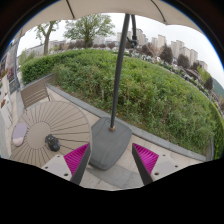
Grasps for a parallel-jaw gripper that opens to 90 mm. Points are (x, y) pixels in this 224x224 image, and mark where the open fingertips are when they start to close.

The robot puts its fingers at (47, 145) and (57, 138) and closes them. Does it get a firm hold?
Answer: Yes

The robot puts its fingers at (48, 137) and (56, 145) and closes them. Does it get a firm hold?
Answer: No

